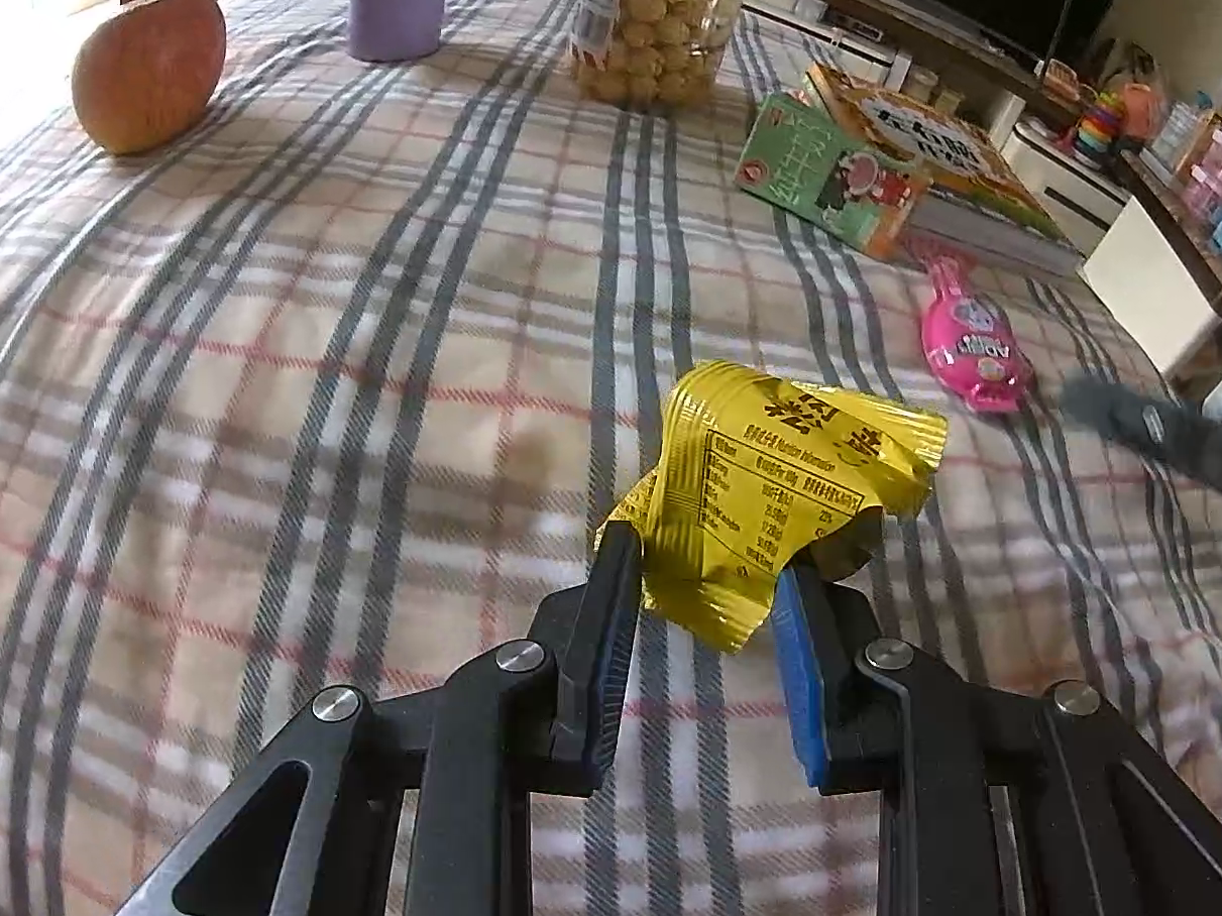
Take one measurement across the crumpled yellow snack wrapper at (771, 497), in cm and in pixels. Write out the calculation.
Physical span: about 5.9 cm
Opposite edges: (699, 641), (828, 386)
Apparent span = sqrt((828 - 699)^2 + (641 - 386)^2) = 286 px
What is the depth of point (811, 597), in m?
0.09
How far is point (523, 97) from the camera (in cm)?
30.2
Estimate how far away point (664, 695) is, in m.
0.13
